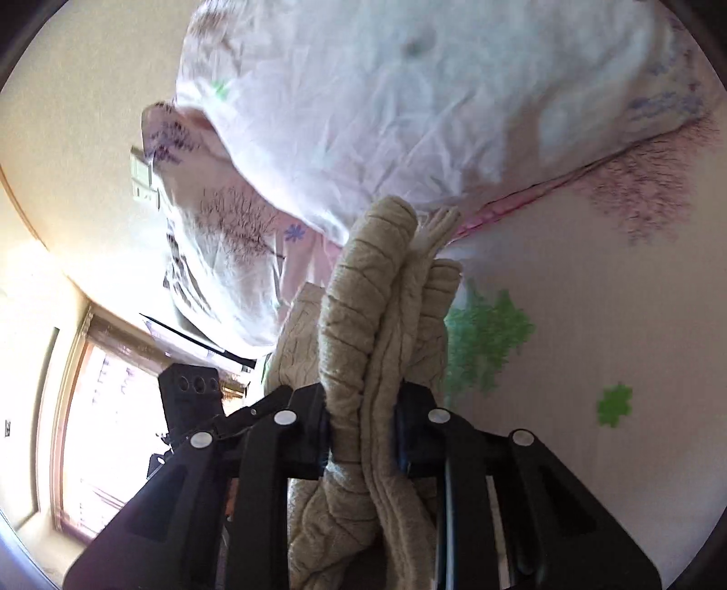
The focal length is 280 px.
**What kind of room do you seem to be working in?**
A bedroom

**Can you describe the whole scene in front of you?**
My black gripper is holding a bunched-up piece of cream, ridged fabric over a bed. The bed has pale bedding with floral and leaf-like prints, and there are pillows toward the top of the view. A bright window and pale walls are visible on the left.

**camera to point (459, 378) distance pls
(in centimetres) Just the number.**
19.5

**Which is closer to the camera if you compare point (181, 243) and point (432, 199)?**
point (432, 199)

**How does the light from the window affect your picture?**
The window on the left is so bright that it looks washed out.

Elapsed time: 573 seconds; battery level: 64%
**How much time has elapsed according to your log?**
573 seconds have elapsed.

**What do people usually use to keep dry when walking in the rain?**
An umbrella or raincoat

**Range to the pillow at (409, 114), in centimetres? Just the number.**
13.2

